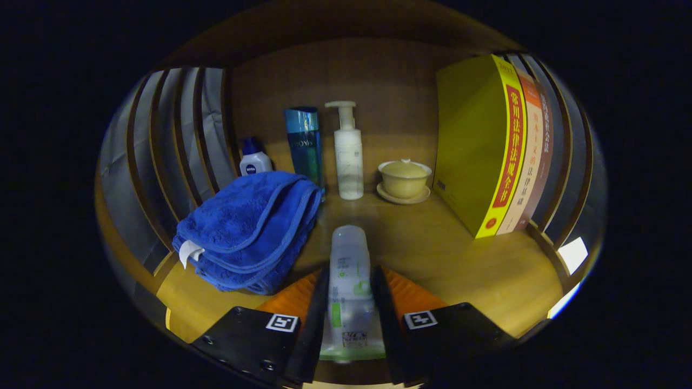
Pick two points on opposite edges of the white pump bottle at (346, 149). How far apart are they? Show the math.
True span ≈ 4.3 cm
Opposite edges: (335, 152), (362, 147)
Span in pixels = √((362 - 335)² + (152 - 147)²) = 27 px
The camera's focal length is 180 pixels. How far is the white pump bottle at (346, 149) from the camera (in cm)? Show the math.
Distance = focal length · true span / span in pixels = 180 · 4.3 / 27 = 28.7 cm
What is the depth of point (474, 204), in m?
0.188
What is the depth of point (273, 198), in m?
0.162
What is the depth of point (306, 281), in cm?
12.0
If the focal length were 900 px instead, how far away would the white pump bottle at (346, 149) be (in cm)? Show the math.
Distance = focal length · true span / span in pixels = 900 · 4.3 / 27 = 143.3 cm
